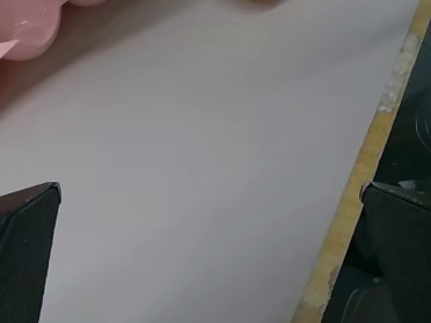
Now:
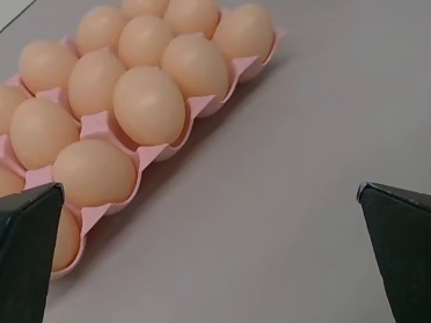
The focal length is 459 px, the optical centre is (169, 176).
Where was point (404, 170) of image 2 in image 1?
[357, 42]
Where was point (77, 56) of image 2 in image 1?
out of view
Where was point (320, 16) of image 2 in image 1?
out of view
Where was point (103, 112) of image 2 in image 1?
out of view
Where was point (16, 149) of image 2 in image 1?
out of view
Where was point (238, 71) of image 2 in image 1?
out of view
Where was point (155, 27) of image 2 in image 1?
out of view
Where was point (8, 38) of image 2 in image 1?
out of view
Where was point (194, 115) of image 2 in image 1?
out of view
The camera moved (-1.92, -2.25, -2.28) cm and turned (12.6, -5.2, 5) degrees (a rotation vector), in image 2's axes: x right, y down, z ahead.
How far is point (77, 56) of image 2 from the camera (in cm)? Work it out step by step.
Same point in image 1: out of view, so can't triangulate
Depth: about 32.1 cm
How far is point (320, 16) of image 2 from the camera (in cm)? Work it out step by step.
Same point in image 1: out of view, so can't triangulate
Depth: about 33.9 cm
